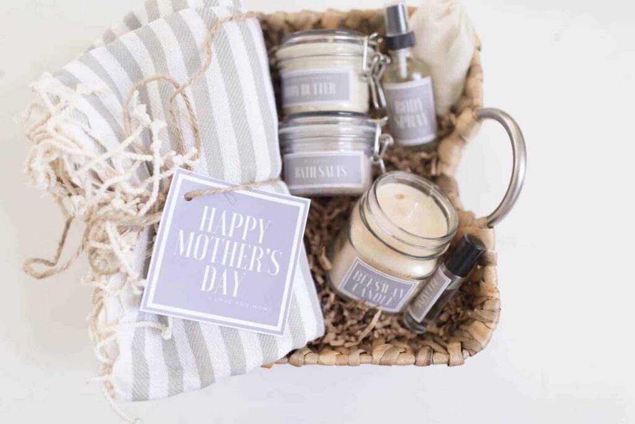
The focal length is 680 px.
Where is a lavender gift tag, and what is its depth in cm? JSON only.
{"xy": [226, 256], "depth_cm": 44.0}
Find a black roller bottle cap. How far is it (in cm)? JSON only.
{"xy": [465, 256], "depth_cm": 48.3}
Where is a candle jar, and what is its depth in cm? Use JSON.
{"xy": [392, 241], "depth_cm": 47.3}
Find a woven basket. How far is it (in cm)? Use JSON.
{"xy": [332, 216], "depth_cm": 54.3}
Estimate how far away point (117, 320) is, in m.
0.43
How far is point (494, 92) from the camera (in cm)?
59.8
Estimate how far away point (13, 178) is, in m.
0.53
